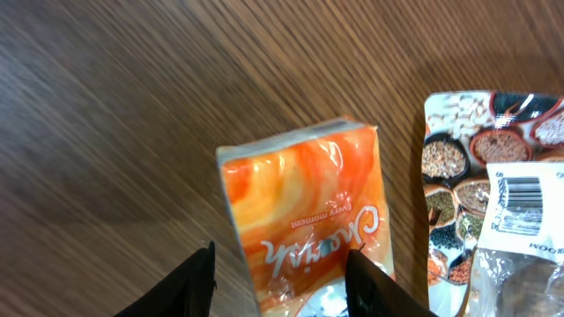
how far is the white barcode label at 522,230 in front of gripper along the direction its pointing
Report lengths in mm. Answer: about 16 mm
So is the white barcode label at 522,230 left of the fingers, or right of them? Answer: right
